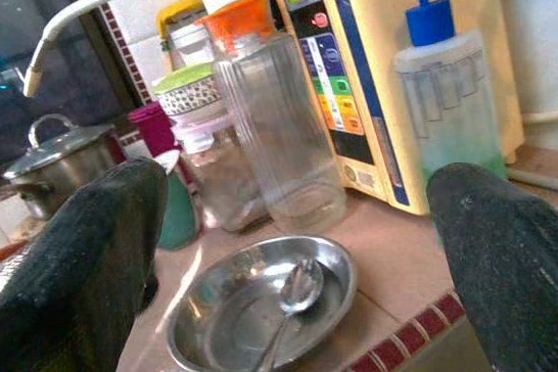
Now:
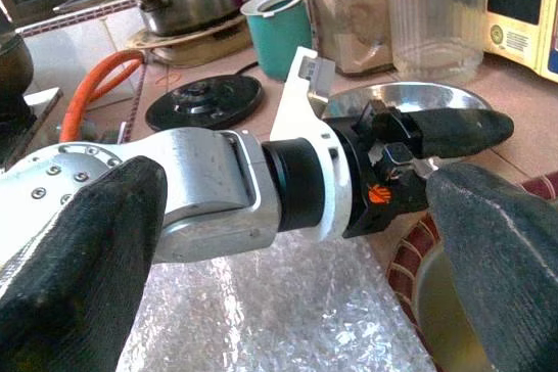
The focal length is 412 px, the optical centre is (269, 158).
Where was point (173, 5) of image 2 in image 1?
[55, 190]
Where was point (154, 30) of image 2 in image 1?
[41, 215]
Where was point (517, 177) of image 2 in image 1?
[389, 324]
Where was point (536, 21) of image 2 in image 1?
[372, 162]
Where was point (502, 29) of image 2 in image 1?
[352, 169]
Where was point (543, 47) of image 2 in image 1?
[386, 183]
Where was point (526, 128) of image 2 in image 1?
[393, 261]
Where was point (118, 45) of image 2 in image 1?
[8, 234]
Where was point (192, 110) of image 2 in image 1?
hidden
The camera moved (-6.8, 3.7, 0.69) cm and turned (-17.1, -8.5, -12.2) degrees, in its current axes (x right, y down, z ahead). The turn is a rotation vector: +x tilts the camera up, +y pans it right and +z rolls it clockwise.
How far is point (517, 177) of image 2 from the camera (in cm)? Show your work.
Match in image 1: (389, 324)
Lens distortion: small
Corrected for the turn = (389, 324) rotated by (17.1, 8.5, 12.2) degrees = (421, 225)
Shift in x = 421 - 517 = -96 px
Pixels from centre = 421 - 269 = 152 px
Depth = (focal length * move right - pixels from centre * move ahead) / shift = (412 * (-6.8) - 152 * 0.69) / (-96) = (-2801.6 - 104.88) / (-96) = -2906.48 / (-96) = 30.3 cm
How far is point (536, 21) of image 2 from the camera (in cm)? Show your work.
Match in image 1: (372, 162)
Lens distortion: small
Corrected for the turn = (372, 162) rotated by (17.1, 8.5, 12.2) degrees = (455, 64)
Shift in x = 455 - 536 = -81 px
Pixels from centre = 455 - 269 = 186 px
Depth = (focal length * move right - pixels from centre * move ahead) / shift = (412 * (-6.8) - 186 * 0.69) / (-81) = (-2801.6 - 128.34) / (-81) = -2929.94 / (-81) = 36.2 cm
